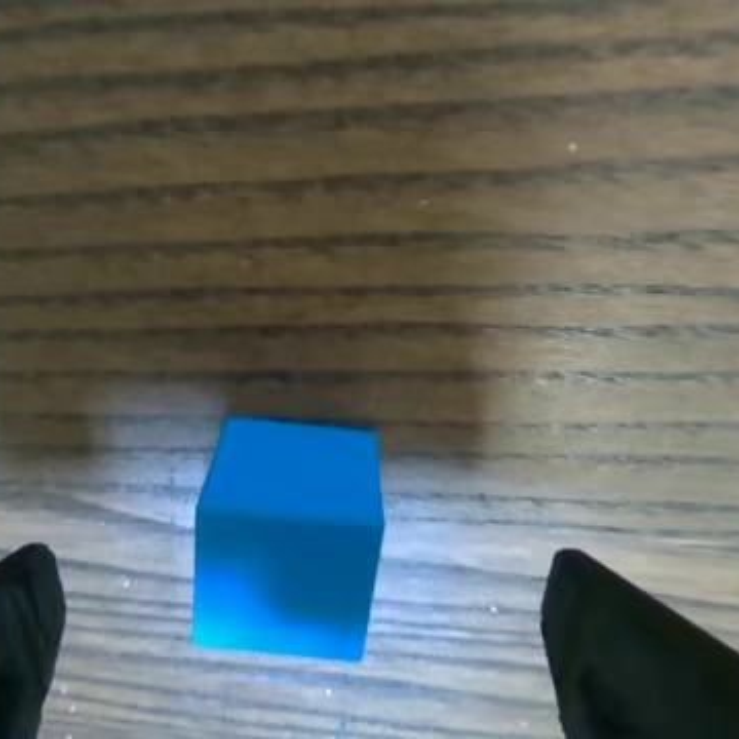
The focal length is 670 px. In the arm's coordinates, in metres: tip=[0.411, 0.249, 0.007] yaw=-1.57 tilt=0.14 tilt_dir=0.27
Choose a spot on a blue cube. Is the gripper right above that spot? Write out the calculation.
Blue cube: at (288, 536)
Going straight down, the gripper lands at: (300, 582)
Gap right in the image ≈ -0.002 m
Gap up in the image ≈ 0.010 m
Image right, in the arm's axes = (cos(yaw), sin(yaw)) = (cos(-1.57), sin(-1.57)) = (0.001, -1.000)
Image up, in the arm's axes = (-sin(yaw), cos(yaw)) = (1.000, 0.001)
Move = gap right × image right + gap up × image up = -0.002 × (0.001, -1.000) + 0.010 × (1.000, 0.001) = (0.010, 0.002) m
New position = tip + move = (0.411, 0.249) + (0.010, 0.002) = (0.421, 0.251) m
Length of the move = √(0.010² + 0.002²) = 0.010 m
Lined up (within 0.02 m)? 0.010 < 0.02, so yes
